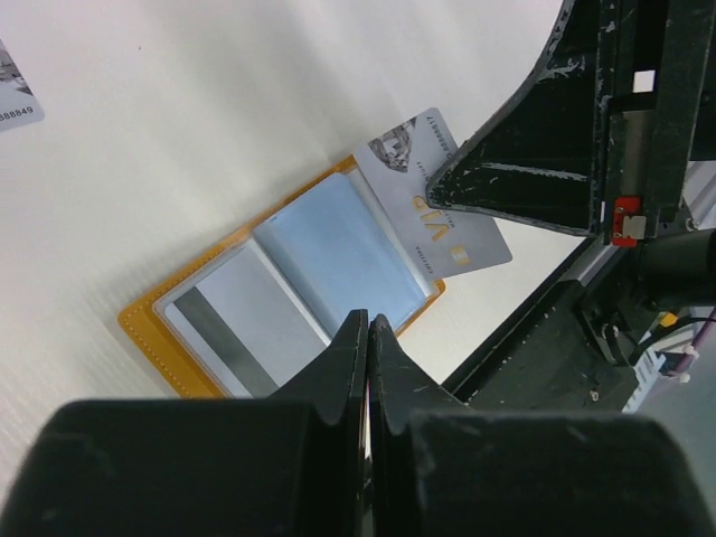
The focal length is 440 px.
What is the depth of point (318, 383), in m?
0.09
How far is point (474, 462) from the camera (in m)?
0.03
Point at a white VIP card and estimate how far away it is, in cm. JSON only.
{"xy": [449, 243], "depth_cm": 22.9}
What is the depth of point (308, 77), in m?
0.26
